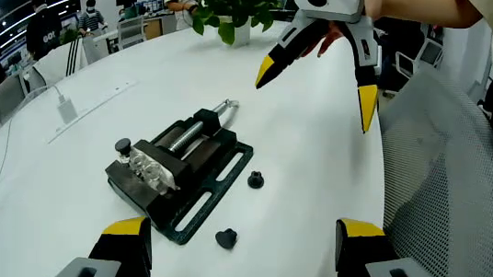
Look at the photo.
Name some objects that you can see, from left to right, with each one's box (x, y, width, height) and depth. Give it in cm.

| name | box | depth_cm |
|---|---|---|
| small black knob | [115, 138, 16, 18] | 16.7 |
| gray mesh chair | [118, 16, 28, 34] | 241.4 |
| small black knob | [215, 228, 22, 21] | 15.2 |
| small black knob | [247, 171, 17, 18] | 20.7 |

